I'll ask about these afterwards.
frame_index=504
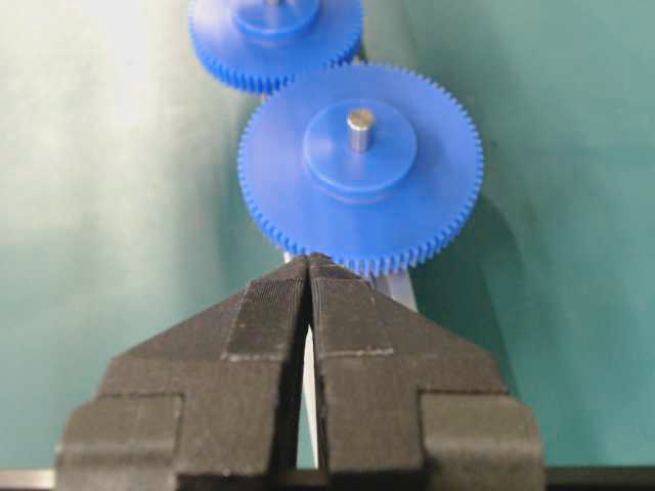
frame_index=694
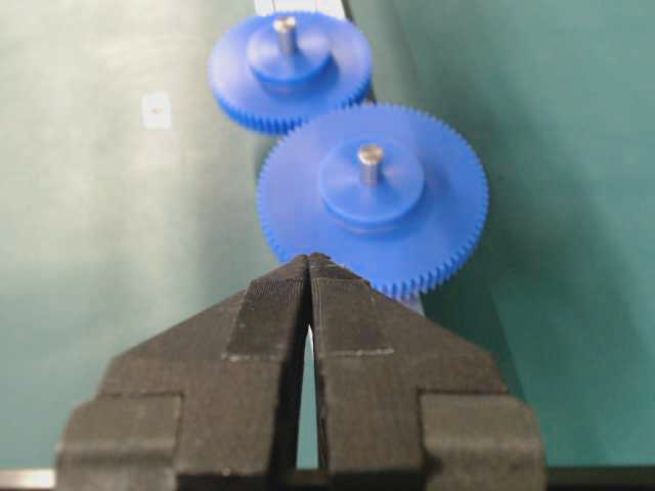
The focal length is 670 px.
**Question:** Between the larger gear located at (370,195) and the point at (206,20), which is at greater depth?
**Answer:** the point at (206,20)

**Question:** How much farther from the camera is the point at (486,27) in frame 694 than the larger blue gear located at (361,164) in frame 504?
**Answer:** 165 millimeters

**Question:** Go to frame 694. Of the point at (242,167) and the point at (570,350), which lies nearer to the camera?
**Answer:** the point at (570,350)

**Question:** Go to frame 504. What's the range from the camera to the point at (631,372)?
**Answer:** approximately 323 millimeters

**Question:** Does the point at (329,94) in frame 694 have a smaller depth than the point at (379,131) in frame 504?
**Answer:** no

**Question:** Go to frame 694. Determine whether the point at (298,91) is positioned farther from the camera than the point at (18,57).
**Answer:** no

